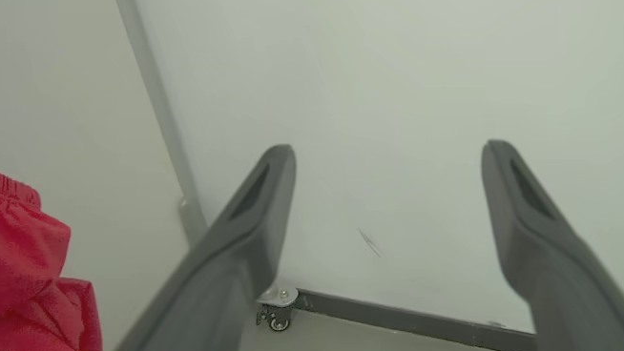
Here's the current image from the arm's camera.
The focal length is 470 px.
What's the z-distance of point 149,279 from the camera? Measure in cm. 83
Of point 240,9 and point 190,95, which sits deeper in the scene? point 190,95
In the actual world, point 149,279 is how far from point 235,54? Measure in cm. 40
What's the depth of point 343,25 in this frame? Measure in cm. 59
